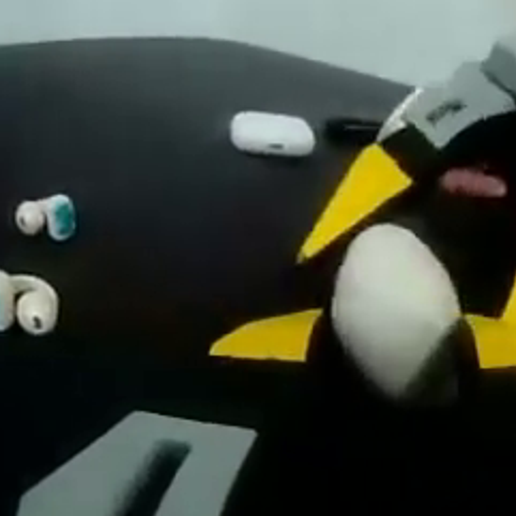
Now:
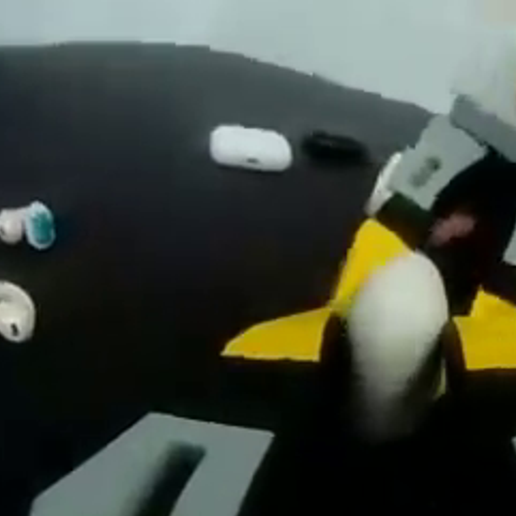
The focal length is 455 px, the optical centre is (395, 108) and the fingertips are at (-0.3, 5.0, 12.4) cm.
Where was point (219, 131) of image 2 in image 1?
[240, 118]
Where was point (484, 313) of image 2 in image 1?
out of view
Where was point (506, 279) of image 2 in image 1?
out of view
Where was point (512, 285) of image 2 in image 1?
out of view
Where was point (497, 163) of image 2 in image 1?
out of view
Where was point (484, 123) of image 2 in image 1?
out of view
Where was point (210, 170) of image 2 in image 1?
[232, 156]
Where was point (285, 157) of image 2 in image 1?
[308, 142]
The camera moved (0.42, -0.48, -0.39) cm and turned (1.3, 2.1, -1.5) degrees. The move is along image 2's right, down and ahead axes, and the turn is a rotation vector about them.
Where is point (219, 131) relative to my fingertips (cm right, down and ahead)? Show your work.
Match in image 1: (240, 118)
Lens distortion: small
Corrected for the turn = (240, 118) rotated by (-1.3, -2.1, 1.5) degrees = (221, 124)
Parallax in y = 124 - 131 = -7 px, too small to triangulate
Estimated depth ≈ 30.9 cm
Right of the camera ≈ -12.6 cm
Down from the camera ≈ 1.7 cm
From the fingertips = (right, down, depth) - fingertips = (-12.6, 1.7, 30.9) - (-0.3, 5.0, 12.4) = (-12.3, -3.3, 18.5) cm
Between the fingers? no
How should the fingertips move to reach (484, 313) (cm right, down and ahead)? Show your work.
Match in image 1: out of view, so can't triangulate
Estimated depth ≈ 15.2 cm
Right of the camera ≈ 3.3 cm
Down from the camera ≈ 7.5 cm
From the fingertips = (right, down, depth) - fingertips = (3.3, 7.5, 15.2) - (-0.3, 5.0, 12.4) = (3.6, 2.5, 2.8) cm
Between the fingers? no
